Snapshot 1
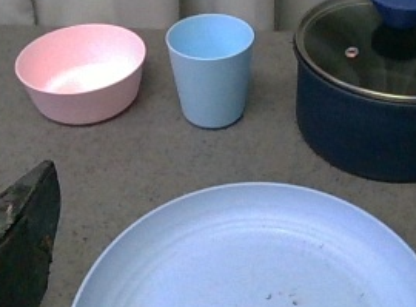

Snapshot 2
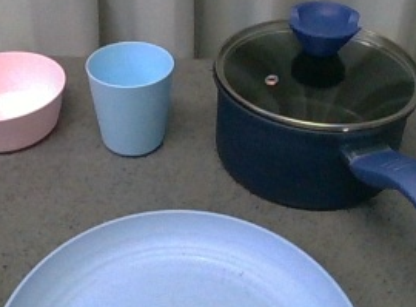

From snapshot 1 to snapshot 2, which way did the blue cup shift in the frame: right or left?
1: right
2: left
2
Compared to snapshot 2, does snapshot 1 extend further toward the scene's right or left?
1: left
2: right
1
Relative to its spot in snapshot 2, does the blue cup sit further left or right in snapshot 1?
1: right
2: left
1
